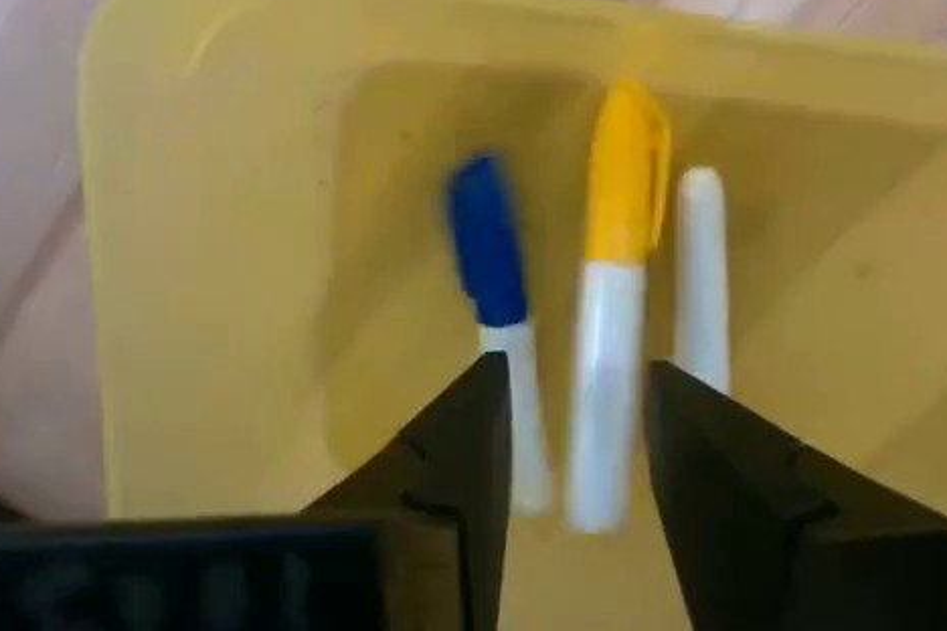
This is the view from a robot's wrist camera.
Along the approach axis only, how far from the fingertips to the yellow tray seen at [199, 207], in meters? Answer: 0.052 m.
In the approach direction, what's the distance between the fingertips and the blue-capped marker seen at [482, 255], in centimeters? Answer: 3.5 cm.
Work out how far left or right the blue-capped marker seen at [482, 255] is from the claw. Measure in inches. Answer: Left: 0.8 in.
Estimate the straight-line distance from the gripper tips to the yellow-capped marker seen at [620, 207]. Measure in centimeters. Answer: 3.3 cm.
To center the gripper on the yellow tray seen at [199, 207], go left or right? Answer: Left.
